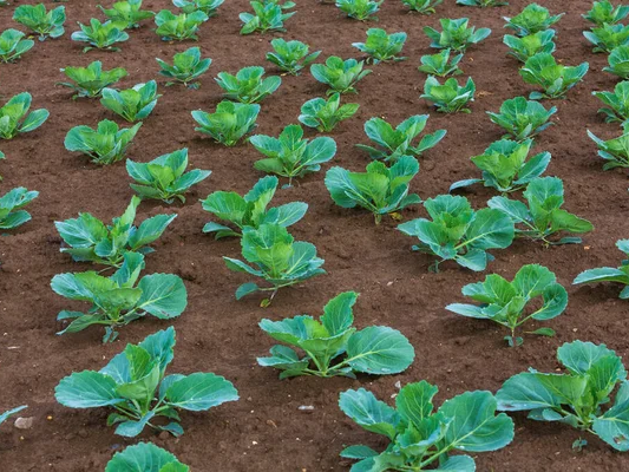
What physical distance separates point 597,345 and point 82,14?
631 cm

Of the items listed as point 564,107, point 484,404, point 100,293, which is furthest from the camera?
point 564,107

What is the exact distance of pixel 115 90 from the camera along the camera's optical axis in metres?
6.10

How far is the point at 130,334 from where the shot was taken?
385cm

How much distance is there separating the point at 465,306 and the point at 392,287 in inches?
19.2

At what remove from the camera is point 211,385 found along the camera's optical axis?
126 inches

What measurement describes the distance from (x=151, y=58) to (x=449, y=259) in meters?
3.79

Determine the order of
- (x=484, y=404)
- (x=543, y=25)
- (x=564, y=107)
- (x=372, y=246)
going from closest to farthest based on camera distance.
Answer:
1. (x=484, y=404)
2. (x=372, y=246)
3. (x=564, y=107)
4. (x=543, y=25)

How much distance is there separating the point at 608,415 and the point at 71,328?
85.6 inches

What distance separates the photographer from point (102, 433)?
328 centimetres

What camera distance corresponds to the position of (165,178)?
4.88m

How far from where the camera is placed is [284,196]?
4.98 metres

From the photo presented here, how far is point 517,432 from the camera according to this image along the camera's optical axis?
3.17 meters

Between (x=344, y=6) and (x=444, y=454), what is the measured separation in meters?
5.42

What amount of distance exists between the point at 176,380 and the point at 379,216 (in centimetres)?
177

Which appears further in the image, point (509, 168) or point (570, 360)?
point (509, 168)

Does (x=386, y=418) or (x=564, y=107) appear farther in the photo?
(x=564, y=107)

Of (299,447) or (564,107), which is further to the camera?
(564,107)

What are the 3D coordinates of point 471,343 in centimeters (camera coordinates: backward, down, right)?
(-369, 44, 64)

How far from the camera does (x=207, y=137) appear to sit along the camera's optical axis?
5.79 m

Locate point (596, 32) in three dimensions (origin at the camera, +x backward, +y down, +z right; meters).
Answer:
(-6.72, -1.51, 2.10)

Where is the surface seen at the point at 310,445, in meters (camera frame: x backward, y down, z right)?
(-3.18, 0.74, -0.01)

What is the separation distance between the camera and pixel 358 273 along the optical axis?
4259mm
